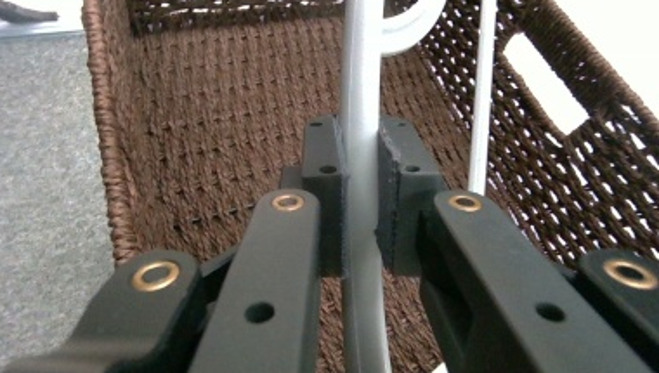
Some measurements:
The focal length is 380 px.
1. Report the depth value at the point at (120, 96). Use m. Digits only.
0.16
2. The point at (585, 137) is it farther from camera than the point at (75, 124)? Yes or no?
no
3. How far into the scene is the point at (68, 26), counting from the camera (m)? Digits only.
1.14
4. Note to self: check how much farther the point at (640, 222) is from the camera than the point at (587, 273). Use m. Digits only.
0.15
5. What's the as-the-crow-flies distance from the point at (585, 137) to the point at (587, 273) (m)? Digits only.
0.21
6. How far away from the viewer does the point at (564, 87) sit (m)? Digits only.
0.24
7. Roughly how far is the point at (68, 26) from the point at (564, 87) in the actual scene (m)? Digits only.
1.38
